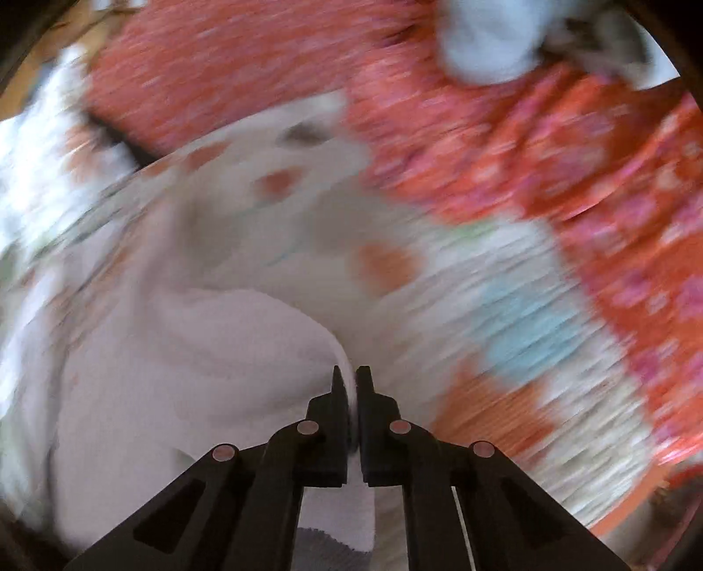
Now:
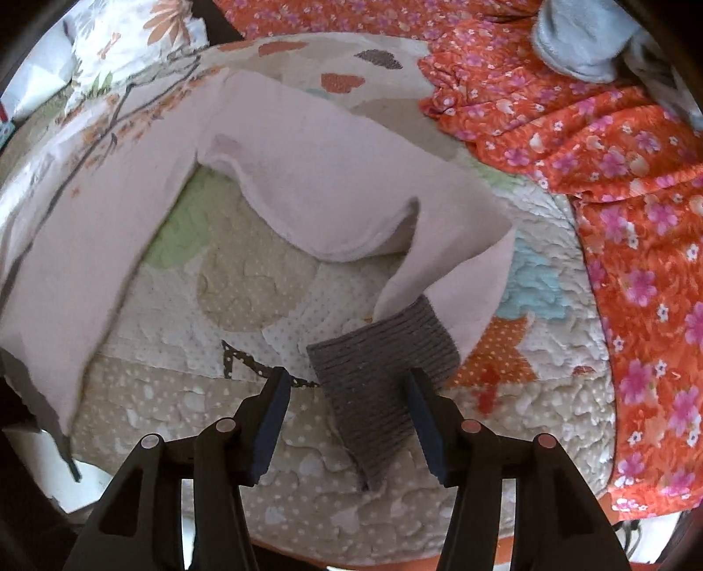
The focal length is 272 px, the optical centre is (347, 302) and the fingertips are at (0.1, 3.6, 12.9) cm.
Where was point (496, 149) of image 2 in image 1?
[457, 200]
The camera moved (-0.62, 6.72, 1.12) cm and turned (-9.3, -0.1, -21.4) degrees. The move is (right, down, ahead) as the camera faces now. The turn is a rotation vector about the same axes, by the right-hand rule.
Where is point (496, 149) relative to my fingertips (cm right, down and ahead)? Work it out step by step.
Match in image 1: (457, 200)
Lens distortion: too large to triangulate
Depth by eye ≈ 21.9 cm
Right of the camera ≈ 15.7 cm
Down from the camera ≈ -16.1 cm
Offset = (right, down, depth) − fingertips = (15.7, -16.1, 21.9) − (0.1, 3.6, 12.9) = (15.6, -19.7, 9.0) cm
Would closing now pinch that exact spot? no
